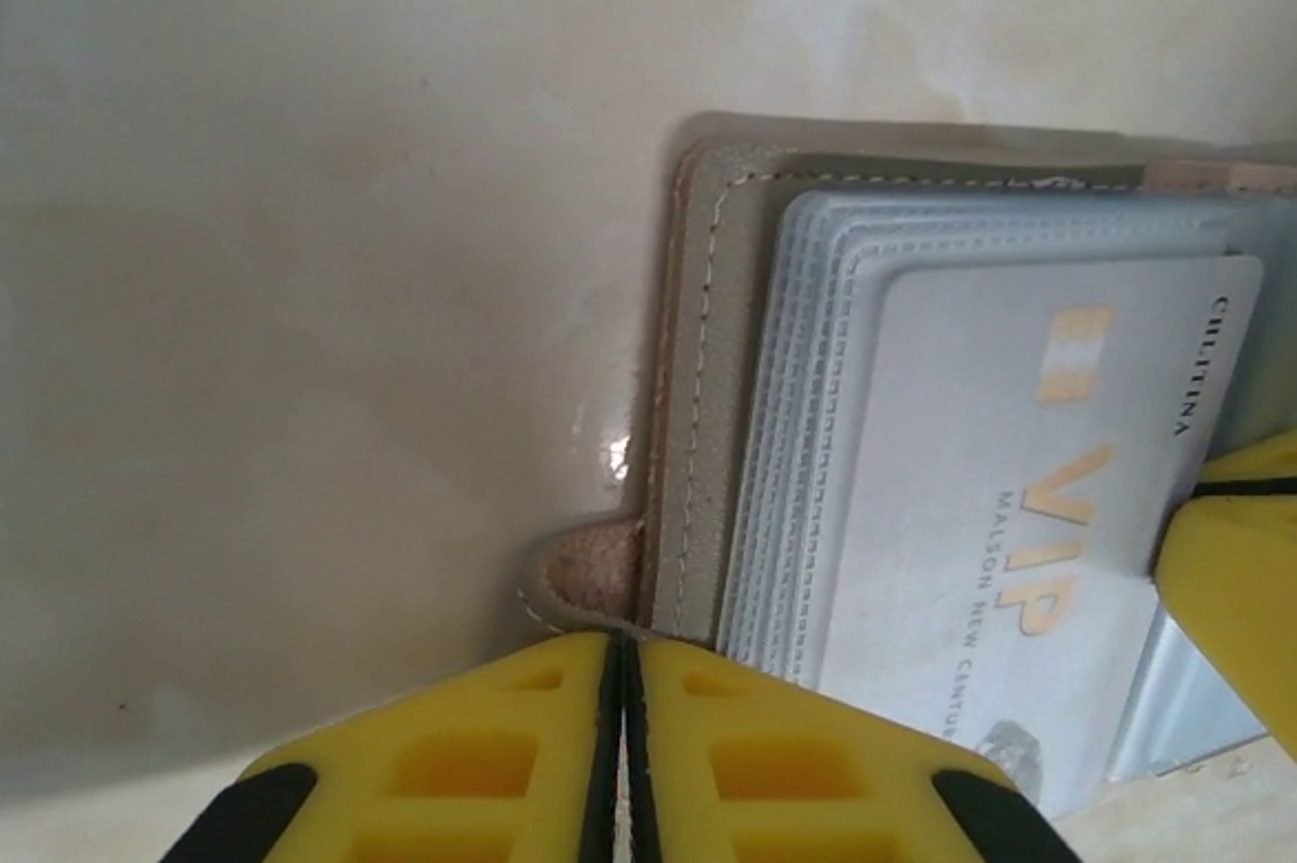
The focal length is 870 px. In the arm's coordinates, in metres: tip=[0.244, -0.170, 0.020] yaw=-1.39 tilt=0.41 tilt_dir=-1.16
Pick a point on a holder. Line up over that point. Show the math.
Holder: pixel (795, 421)
Spot straight below the gripper: (601, 638)
Offset right in the image: about 0.018 m
Offset up in the image: about 0.028 m
Image right, in the arm's axes = (cos(yaw), sin(yaw)) = (cos(-1.39), sin(-1.39)) = (0.180, -0.984)
Image up, in the arm's axes = (-sin(yaw), cos(yaw)) = (0.984, 0.180)
Move = offset right * image right + offset up * image up = 0.018 * (0.180, -0.984) + 0.028 * (0.984, 0.180) = (0.031, -0.013) m
Goal = tip + move = (0.244, -0.170) + (0.031, -0.013) = (0.275, -0.183) m
Length of the move = sqrt(0.031^2 + (-0.013)^2) = 0.034 m
Lined up to begin with (within 0.02 m)? 0.034 >= 0.02, so no
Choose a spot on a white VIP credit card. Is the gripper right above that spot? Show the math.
White VIP credit card: pixel (1010, 465)
Spot straight below the gripper: (601, 638)
Offset right in the image: about 0.046 m
Offset up in the image: about 0.019 m
Image right, in the arm's axes = (cos(yaw), sin(yaw)) = (cos(-1.39), sin(-1.39)) = (0.180, -0.984)
Image up, in the arm's axes = (-sin(yaw), cos(yaw)) = (0.984, 0.180)
Move = offset right * image right + offset up * image up = 0.046 * (0.180, -0.984) + 0.019 * (0.984, 0.180) = (0.027, -0.042) m
Goal = tip + move = (0.244, -0.170) + (0.027, -0.042) = (0.271, -0.212) m
Length of the move = sqrt(0.027^2 + (-0.042)^2) = 0.050 m
Lined up (within 0.02 m)? 0.050 >= 0.02, so no
